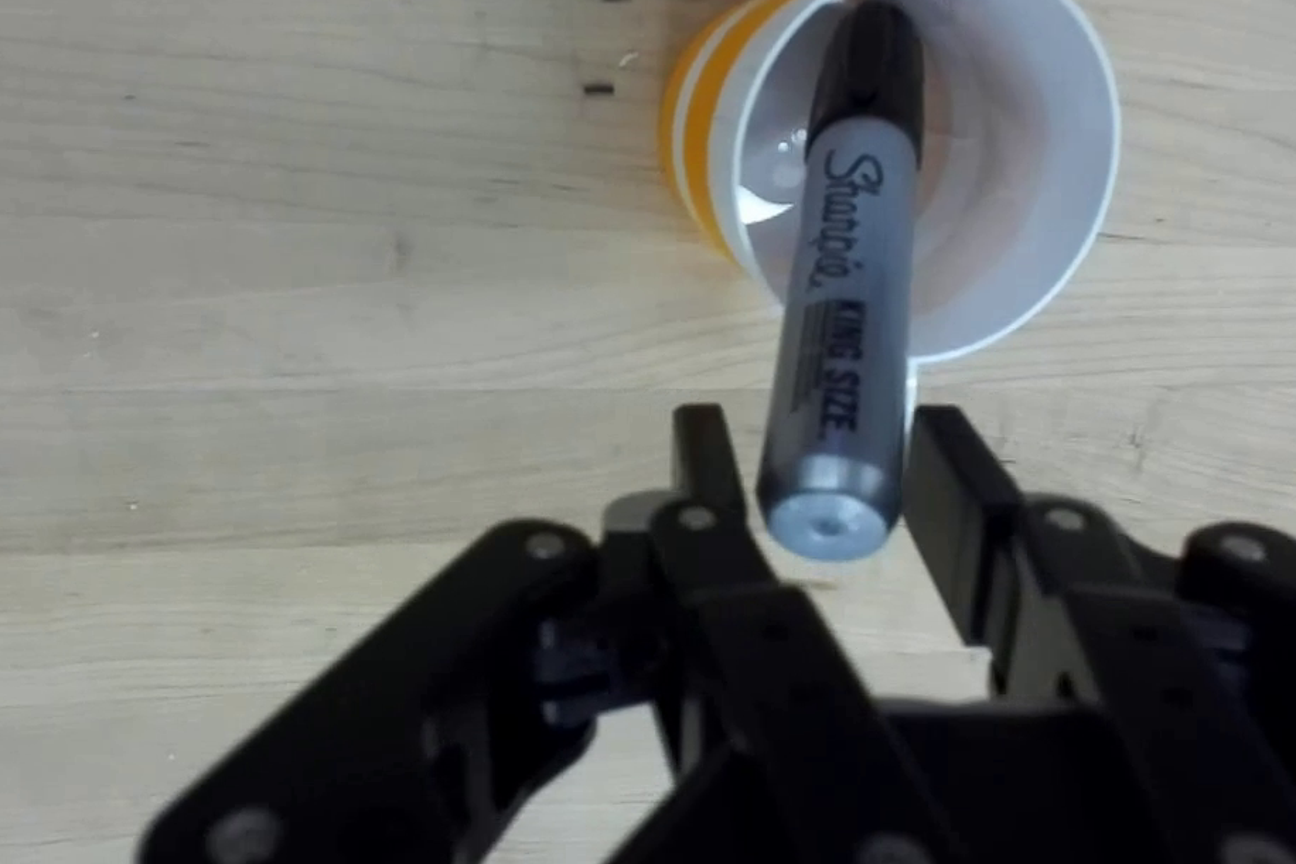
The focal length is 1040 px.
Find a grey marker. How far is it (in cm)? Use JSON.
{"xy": [829, 474], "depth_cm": 14.3}
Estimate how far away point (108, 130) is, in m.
0.232
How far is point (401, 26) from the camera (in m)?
0.236
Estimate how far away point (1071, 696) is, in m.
0.102
